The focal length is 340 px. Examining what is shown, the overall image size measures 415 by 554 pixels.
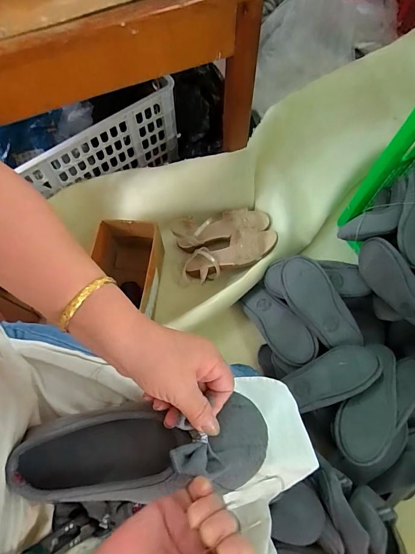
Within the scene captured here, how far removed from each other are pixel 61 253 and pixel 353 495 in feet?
2.192

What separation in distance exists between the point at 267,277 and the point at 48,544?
0.628 meters

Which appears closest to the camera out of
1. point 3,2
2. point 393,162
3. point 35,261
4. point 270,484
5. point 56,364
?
point 35,261

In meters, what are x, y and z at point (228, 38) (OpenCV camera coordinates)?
(0.032, -0.364, 0.524)

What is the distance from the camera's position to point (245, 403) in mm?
328

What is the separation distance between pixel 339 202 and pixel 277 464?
0.741 meters

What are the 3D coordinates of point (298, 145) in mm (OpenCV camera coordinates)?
(282, -408, 1064)

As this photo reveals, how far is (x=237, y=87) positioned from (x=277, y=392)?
0.528m

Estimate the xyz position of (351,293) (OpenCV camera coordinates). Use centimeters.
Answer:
(31.9, 3.7, 75.8)

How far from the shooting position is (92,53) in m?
0.455

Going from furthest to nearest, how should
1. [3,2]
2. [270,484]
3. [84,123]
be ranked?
[84,123] → [3,2] → [270,484]

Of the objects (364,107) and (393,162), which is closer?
(393,162)

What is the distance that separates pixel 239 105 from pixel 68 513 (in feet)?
2.227

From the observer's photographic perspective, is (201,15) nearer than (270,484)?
No

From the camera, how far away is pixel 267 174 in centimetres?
99.1

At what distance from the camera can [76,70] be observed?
466 millimetres

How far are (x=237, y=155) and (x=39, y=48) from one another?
0.536 m

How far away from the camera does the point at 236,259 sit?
32.91 inches

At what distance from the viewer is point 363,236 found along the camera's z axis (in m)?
0.718

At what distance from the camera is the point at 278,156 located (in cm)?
101.0

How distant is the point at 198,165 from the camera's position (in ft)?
2.737

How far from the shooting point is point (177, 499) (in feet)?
0.910
